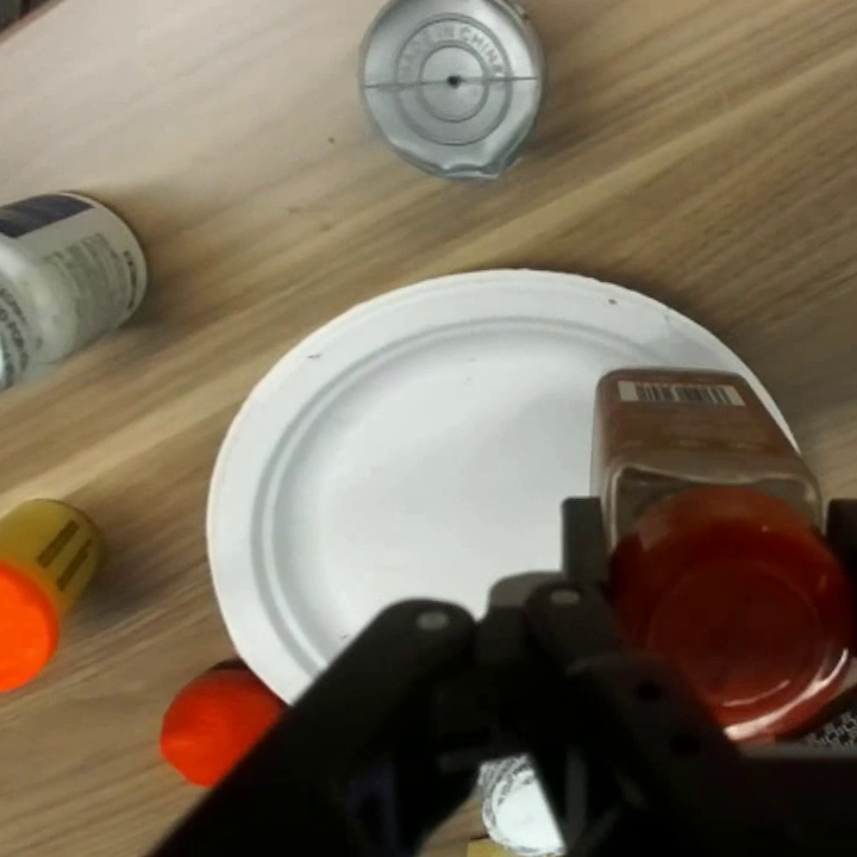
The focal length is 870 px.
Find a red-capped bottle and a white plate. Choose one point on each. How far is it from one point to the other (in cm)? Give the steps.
Red-capped bottle: pixel (714, 506), depth ≈ 14.9 cm
White plate: pixel (412, 475), depth ≈ 32.2 cm
Offset across the image ≈ 8.1 cm
Depth offset = 32.2 − 14.9 = 17.3 cm
Straight-line distance = √(offset across the image² + depth offset²) = √(8.1² + 17.3²) = 19.1 cm
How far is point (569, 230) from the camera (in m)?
0.289
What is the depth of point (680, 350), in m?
0.287
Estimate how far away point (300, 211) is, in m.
0.285
